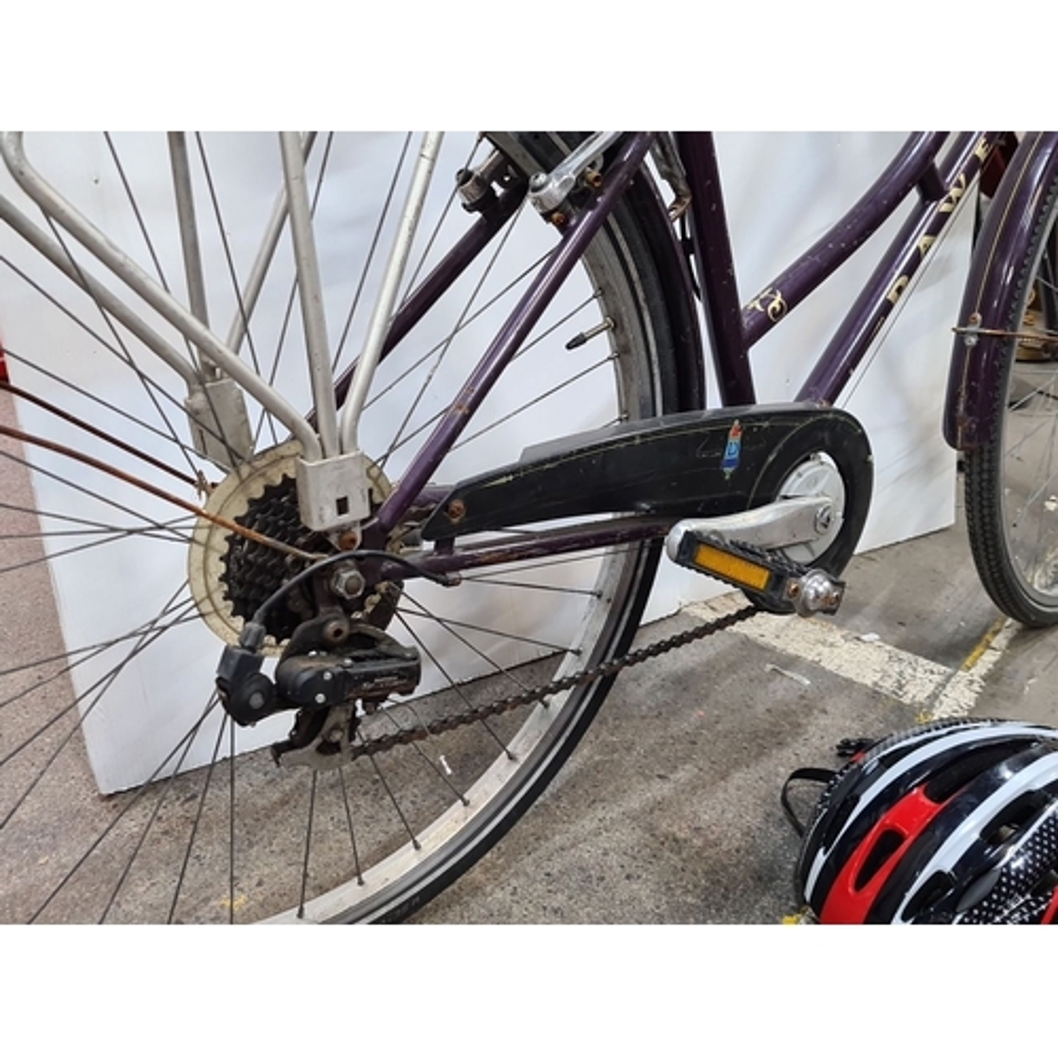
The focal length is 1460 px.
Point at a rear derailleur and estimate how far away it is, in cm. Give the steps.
Pixel: (316, 684)
Endpoints: (221, 699), (420, 665)
Apparent size = √((420 − 221)² + (699 − 665)²) = 202 px
True size ≈ 17.0 cm
Distance = focal length × true size ÷ apparent size = 1460 × 17.0 ÷ 202 = 122.9 cm
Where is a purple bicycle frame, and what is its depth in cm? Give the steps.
Pixel: (722, 305)
Endpoints: (375, 521), (1001, 136)
Apparent size = √((1001 − 375)² + (521 − 136)²) = 735 px
True size ≈ 74.2 cm
Distance = focal length × true size ÷ apparent size = 1460 × 74.2 ÷ 735 = 147.4 cm
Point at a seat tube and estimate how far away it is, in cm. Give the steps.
Pixel: (716, 269)
Endpoints: (695, 132), (737, 403)
Apparent size = √((737 − 695)² + (403 − 132)²) = 274 px
True size ≈ 25.8 cm
Distance = focal length × true size ÷ apparent size = 1460 × 25.8 ÷ 274 = 137.5 cm
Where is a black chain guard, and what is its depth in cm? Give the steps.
Pixel: (665, 468)
Endpoints: (428, 519), (868, 447)
Apparent size = √((868 − 428)² + (519 − 447)²) = 446 px
True size ≈ 40.9 cm
Distance = focal length × true size ÷ apparent size = 1460 × 40.9 ÷ 446 = 133.9 cm
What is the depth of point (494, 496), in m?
1.254
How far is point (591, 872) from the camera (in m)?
1.537
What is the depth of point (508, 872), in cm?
154.1
